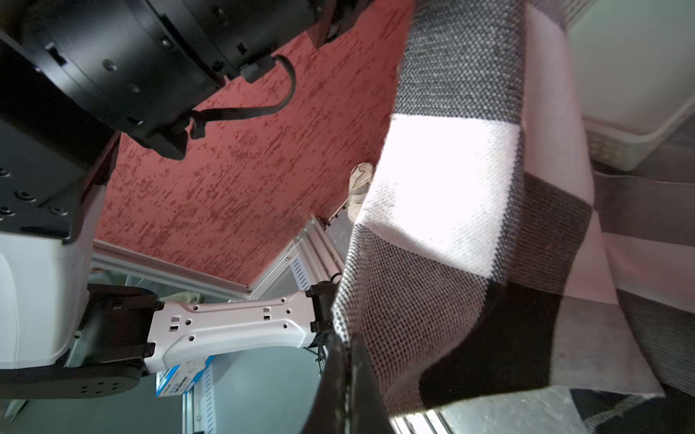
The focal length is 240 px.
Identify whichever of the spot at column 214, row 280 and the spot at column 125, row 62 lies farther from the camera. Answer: the spot at column 214, row 280
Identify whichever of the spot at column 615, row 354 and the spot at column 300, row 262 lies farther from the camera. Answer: the spot at column 300, row 262
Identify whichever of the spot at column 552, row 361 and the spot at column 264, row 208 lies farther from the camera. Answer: the spot at column 264, row 208
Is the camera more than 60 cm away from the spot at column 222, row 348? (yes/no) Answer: no
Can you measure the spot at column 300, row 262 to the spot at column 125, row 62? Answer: 57.2 cm
